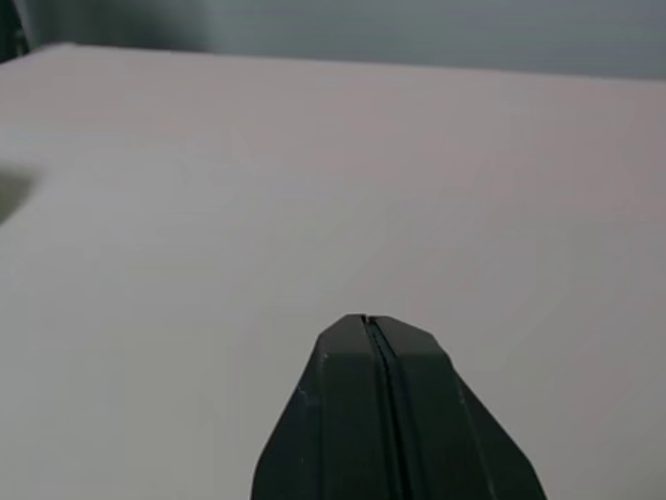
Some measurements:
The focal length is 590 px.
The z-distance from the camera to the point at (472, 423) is 0.067m.
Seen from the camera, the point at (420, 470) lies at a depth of 0.062m.
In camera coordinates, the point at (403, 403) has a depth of 0.069m.
